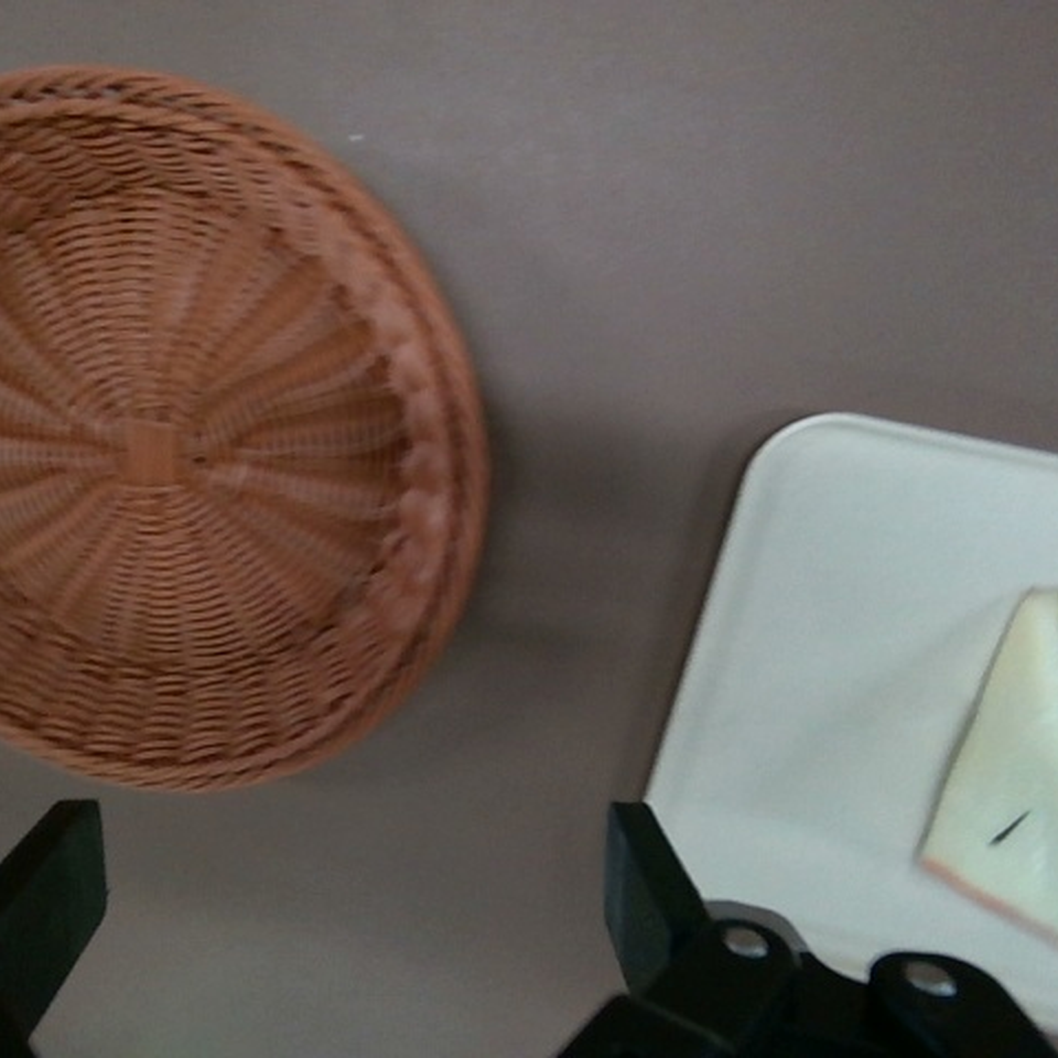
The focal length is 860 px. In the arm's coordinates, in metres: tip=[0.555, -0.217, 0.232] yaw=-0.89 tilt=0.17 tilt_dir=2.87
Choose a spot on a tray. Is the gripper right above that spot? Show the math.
Tray: pixel (794, 706)
Spot straight below the gripper: (455, 556)
Offset right in the image: about 0.149 m
Offset up in the image: about -0.082 m
Image right, in the arm's axes = (cos(yaw), sin(yaw)) = (cos(-0.89), sin(-0.89)) = (0.629, -0.777)
Image up, in the arm's axes = (-sin(yaw), cos(yaw)) = (0.777, 0.629)
Move = offset right * image right + offset up * image up = 0.149 * (0.629, -0.777) + (-0.082) * (0.777, 0.629) = (0.030, -0.167) m
New position = tip + move = (0.555, -0.217) + (0.030, -0.167) = (0.585, -0.384) m
Length of the move = sqrt(0.030^2 + (-0.167)^2) = 0.170 m
Lined up (within 0.02 m)? 0.170 >= 0.02, so no
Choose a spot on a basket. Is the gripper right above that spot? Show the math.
Basket: pixel (131, 441)
Spot straight below the gripper: (455, 556)
Offset right in the image: about -0.150 m
Offset up in the image: about 0.037 m
Image right, in the arm's axes = (cos(yaw), sin(yaw)) = (cos(-0.89), sin(-0.89)) = (0.629, -0.777)
Image up, in the arm's axes = (-sin(yaw), cos(yaw)) = (0.777, 0.629)
Move = offset right * image right + offset up * image up = -0.150 * (0.629, -0.777) + 0.037 * (0.777, 0.629) = (-0.066, 0.140) m
New position = tip + move = (0.555, -0.217) + (-0.066, 0.140) = (0.489, -0.077) m
Length of the move = sqrt((-0.066)^2 + 0.140^2) = 0.155 m
Lined up (within 0.02 m)? 0.155 >= 0.02, so no
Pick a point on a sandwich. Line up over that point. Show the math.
Sandwich: pixel (1037, 796)
Spot straight below the gripper: (455, 556)
Offset right in the image: about 0.259 m
Offset up in the image: about -0.122 m
Image right, in the arm's axes = (cos(yaw), sin(yaw)) = (cos(-0.89), sin(-0.89)) = (0.629, -0.777)
Image up, in the arm's axes = (-sin(yaw), cos(yaw)) = (0.777, 0.629)
Move = offset right * image right + offset up * image up = 0.259 * (0.629, -0.777) + (-0.122) * (0.777, 0.629) = (0.068, -0.278) m
New position = tip + move = (0.555, -0.217) + (0.068, -0.278) = (0.623, -0.495) m
Length of the move = sqrt(0.068^2 + (-0.278)^2) = 0.286 m
Lined up to begin with (within 0.02 m)? 0.286 >= 0.02, so no
